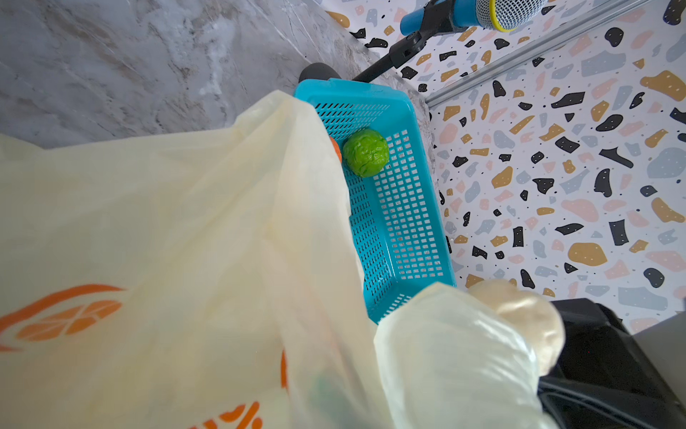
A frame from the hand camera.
the spot at pixel (417, 143) camera distance: 39.6 cm
farther object (the spot at pixel (121, 82) | the spot at pixel (480, 129)): the spot at pixel (480, 129)
dist the spot at pixel (121, 82) to the spot at pixel (603, 106): 88.3 cm
the spot at pixel (80, 91) depth (from camera): 18.7 cm
